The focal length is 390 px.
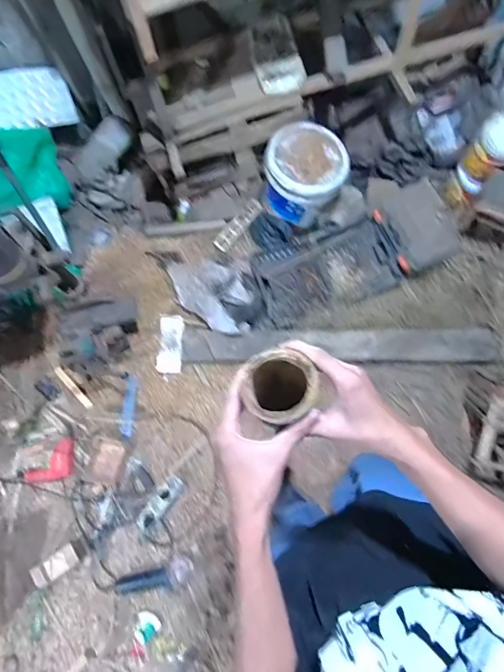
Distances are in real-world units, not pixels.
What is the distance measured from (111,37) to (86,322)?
3.370ft

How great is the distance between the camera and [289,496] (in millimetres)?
1395

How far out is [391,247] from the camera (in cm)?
161.7

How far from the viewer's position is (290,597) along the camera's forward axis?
1.635 feet

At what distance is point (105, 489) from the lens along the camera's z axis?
144.4cm

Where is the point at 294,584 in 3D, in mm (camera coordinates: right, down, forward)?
(56, 327, 516)

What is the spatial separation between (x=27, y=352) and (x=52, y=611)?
92.5 cm

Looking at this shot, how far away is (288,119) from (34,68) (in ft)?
3.373

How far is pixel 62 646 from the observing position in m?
1.293

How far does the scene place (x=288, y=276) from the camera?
160.1cm

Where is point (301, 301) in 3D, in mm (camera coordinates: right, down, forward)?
(199, -141, 1583)

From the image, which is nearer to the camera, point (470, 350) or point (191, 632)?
point (191, 632)

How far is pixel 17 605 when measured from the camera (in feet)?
4.328

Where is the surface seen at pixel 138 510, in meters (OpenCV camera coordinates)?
(-0.413, 0.633, 1.425)

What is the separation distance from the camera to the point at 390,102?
5.438 feet

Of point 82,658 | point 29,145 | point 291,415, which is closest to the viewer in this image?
point 291,415

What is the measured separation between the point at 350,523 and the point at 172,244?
1.424 m

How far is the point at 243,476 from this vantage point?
0.389 m

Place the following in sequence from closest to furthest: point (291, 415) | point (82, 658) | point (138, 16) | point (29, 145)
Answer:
point (291, 415) → point (138, 16) → point (82, 658) → point (29, 145)

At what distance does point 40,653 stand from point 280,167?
185.3 cm

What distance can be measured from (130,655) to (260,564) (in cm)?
126.2

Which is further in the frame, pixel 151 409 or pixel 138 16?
pixel 151 409
